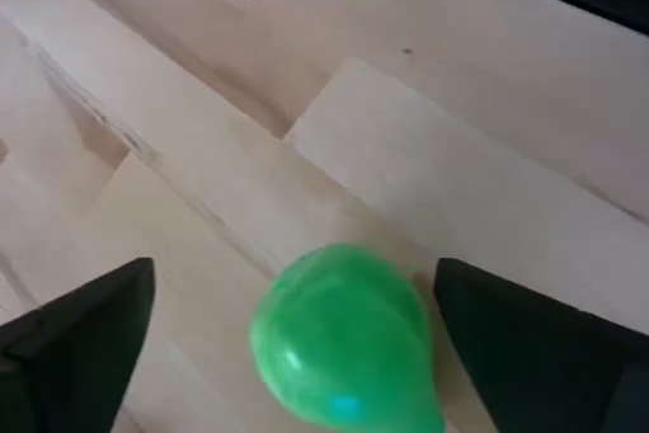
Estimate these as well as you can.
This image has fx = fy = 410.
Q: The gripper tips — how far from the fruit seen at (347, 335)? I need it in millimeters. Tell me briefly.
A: 20 millimeters in a straight line.
